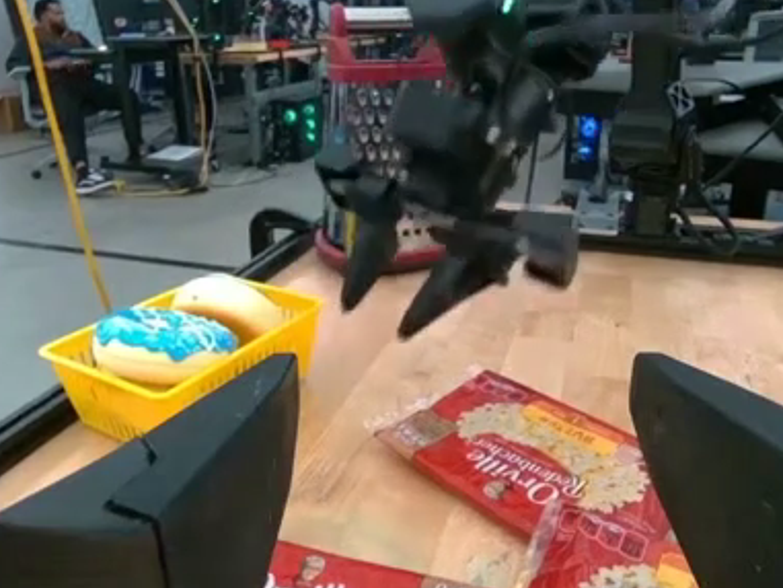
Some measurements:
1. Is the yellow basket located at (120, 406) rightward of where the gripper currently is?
No.
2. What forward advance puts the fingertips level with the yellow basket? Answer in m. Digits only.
0.235
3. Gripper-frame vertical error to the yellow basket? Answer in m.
down by 0.155
